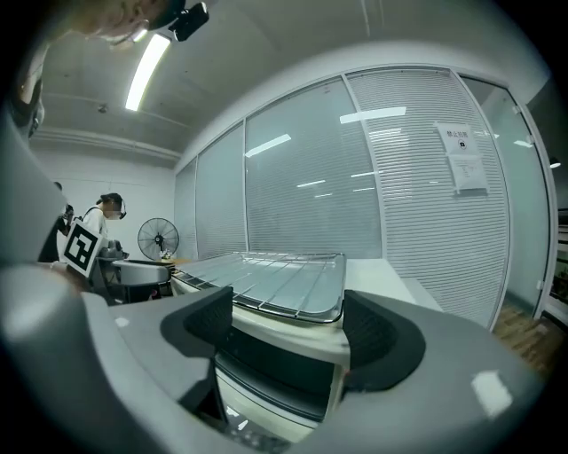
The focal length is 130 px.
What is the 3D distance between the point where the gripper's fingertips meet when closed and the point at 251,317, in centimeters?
4.7

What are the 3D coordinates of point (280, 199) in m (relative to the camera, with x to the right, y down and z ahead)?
(-0.041, -0.203, 1.033)

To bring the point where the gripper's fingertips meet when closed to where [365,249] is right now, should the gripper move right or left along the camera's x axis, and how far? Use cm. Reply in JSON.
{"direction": "right", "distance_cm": 48.9}

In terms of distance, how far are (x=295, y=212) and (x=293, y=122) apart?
2.541 feet

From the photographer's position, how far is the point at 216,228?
1470mm

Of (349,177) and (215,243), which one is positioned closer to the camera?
(349,177)

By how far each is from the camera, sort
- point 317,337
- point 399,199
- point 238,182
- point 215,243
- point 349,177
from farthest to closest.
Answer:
point 215,243
point 238,182
point 349,177
point 399,199
point 317,337

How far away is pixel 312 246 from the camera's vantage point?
91.0 centimetres

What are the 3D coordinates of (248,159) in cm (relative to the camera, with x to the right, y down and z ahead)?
(-36.4, -64.6, 120.8)

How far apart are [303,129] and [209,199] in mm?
1361

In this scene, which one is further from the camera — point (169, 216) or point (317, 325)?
point (169, 216)

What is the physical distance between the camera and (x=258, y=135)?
1.153 meters

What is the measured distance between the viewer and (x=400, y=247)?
0.631 meters

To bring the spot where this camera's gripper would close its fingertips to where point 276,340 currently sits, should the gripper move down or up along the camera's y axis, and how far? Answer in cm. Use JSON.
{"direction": "down", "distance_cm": 4.7}

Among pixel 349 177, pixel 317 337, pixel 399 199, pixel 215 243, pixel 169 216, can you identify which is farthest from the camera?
pixel 169 216

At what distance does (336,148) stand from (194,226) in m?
2.048

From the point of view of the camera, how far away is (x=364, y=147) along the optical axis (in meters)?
0.719

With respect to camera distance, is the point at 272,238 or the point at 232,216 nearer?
the point at 272,238

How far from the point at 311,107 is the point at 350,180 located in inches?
28.41

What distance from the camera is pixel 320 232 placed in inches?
34.65

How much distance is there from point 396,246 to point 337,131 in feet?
2.771

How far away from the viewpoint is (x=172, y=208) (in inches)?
91.23

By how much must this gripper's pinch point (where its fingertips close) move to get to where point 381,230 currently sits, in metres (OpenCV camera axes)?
(0.567, -0.017, 0.584)

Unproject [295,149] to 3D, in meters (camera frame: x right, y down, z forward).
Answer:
(0.077, -0.592, 0.963)

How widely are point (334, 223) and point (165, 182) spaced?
3.344 m

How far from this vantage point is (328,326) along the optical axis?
92 mm

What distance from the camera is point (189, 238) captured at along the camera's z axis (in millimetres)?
1903
